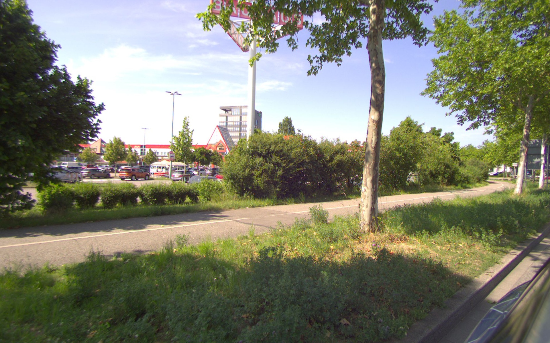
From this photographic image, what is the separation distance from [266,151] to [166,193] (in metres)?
5.82

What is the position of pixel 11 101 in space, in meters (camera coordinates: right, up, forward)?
(-6.17, 1.53, 6.74)

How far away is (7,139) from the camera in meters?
6.31

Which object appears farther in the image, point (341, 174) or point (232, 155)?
point (341, 174)

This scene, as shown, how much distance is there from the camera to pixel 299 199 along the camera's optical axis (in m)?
13.3

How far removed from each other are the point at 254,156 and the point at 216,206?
3526 millimetres

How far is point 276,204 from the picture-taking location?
1181 cm

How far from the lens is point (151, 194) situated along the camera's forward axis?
1411 cm

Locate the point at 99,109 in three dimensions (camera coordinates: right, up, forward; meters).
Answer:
(-5.14, 1.68, 8.49)

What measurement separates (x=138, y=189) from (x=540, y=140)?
128 feet

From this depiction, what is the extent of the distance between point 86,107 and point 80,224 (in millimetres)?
3465

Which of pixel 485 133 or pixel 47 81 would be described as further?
pixel 485 133

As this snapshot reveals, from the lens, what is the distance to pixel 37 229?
255 inches

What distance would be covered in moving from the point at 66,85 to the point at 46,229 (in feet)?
13.1

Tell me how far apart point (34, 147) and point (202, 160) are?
3101 centimetres

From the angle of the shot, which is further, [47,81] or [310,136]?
[310,136]

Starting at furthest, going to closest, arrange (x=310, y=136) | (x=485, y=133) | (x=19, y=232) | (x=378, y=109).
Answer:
(x=485, y=133)
(x=310, y=136)
(x=19, y=232)
(x=378, y=109)

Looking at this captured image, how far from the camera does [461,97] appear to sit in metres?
16.1

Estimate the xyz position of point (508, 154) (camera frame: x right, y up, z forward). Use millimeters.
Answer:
(41243, 2272, 49566)

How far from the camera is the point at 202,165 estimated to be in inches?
1513

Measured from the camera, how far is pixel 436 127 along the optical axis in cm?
4718

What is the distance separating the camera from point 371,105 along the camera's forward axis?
547 centimetres

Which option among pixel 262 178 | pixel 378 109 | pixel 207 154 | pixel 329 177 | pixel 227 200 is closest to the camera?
pixel 378 109
